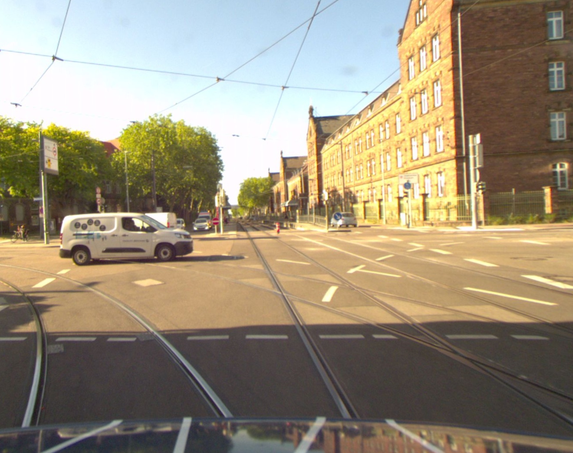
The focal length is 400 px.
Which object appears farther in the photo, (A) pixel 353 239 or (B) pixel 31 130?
(B) pixel 31 130

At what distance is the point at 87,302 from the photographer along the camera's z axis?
7.49 m

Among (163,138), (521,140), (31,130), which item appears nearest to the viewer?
(521,140)

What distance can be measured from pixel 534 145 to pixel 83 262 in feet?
114

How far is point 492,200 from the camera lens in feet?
116

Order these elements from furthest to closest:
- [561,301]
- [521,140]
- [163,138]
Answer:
1. [163,138]
2. [521,140]
3. [561,301]

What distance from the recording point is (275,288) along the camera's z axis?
900 cm

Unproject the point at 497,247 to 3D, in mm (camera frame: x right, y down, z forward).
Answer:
(7394, 752, 17171)

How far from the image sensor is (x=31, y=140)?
3658 cm

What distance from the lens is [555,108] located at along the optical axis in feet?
117

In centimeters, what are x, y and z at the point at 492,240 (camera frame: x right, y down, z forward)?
(839, 61, 1998)

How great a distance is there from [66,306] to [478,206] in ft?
93.3

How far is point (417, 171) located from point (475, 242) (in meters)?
23.1

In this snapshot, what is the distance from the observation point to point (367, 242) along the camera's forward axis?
20715 mm

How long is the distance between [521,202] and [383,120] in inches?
832

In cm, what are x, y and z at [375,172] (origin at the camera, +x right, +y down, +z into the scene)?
(1072, -718, 5702)

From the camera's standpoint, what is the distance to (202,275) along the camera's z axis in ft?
34.9

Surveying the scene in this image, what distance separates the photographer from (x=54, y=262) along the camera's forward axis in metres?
14.2

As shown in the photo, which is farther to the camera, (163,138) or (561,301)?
(163,138)

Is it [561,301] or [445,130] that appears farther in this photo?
[445,130]

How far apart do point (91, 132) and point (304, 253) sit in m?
38.8

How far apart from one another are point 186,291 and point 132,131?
4926cm

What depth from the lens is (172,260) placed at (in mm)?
12919
